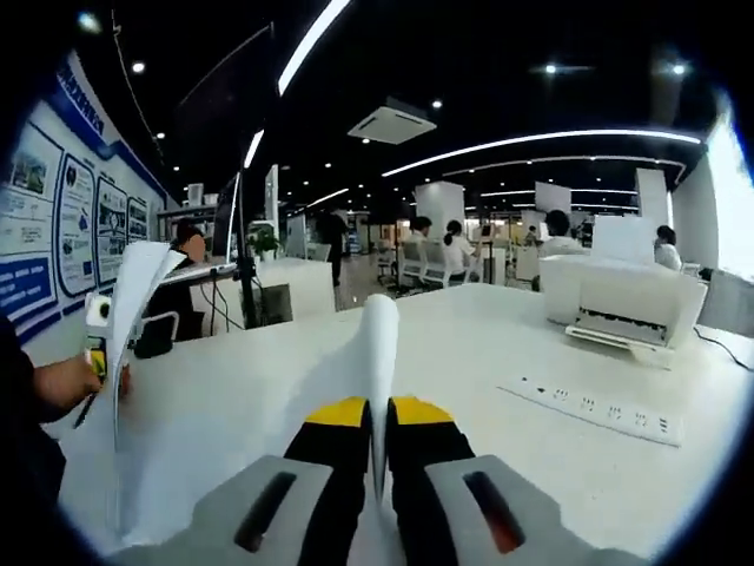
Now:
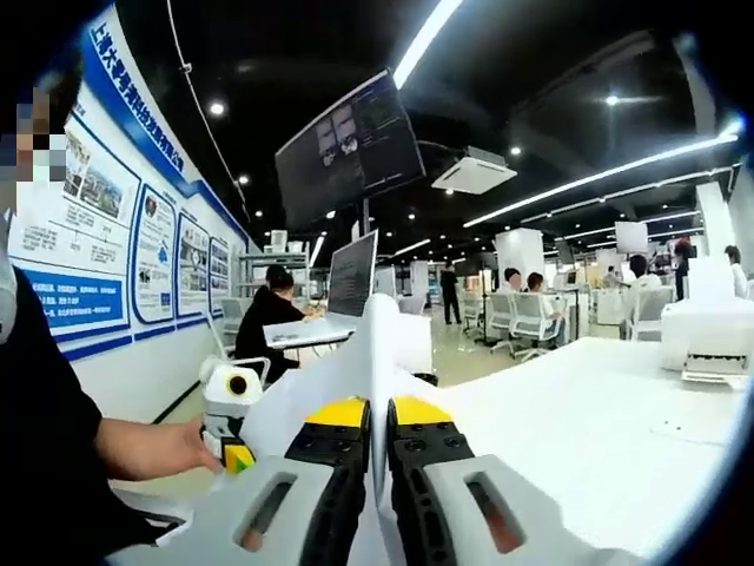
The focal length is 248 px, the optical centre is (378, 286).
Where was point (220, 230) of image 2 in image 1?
[139, 189]
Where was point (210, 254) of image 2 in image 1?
[128, 215]
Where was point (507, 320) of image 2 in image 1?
[417, 267]
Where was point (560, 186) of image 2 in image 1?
[484, 143]
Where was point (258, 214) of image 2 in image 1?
[176, 168]
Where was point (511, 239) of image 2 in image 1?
[431, 192]
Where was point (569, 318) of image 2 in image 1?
[483, 271]
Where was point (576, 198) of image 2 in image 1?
[502, 157]
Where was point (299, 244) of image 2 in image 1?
[215, 196]
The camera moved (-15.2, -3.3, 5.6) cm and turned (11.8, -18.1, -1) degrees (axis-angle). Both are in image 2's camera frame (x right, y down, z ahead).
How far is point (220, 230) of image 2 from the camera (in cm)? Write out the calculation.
Same point in image 1: (139, 189)
Lens distortion: too large to triangulate
Depth by eye ≈ 334.7 cm
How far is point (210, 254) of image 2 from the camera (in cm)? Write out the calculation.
Same point in image 1: (128, 215)
Lens distortion: too large to triangulate
Depth by eye ≈ 291.3 cm
